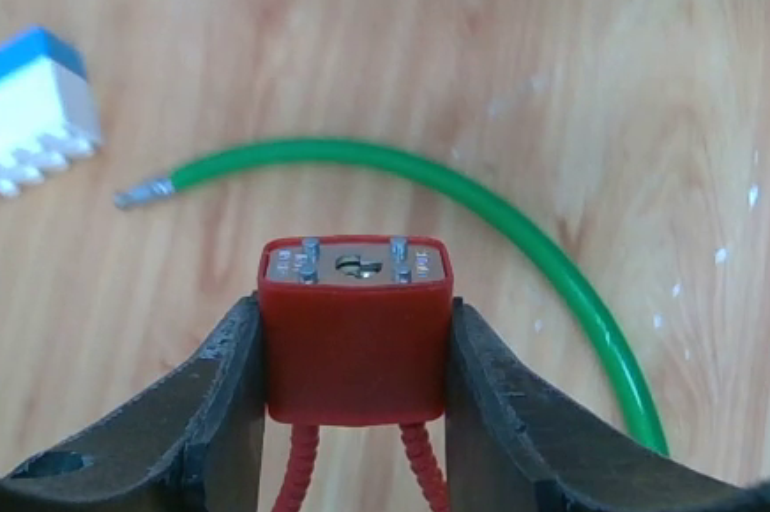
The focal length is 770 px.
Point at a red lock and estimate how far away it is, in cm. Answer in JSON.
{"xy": [352, 290], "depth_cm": 12.5}
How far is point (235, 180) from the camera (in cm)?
36.4
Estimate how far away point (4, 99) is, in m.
0.38
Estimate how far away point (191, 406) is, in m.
0.09
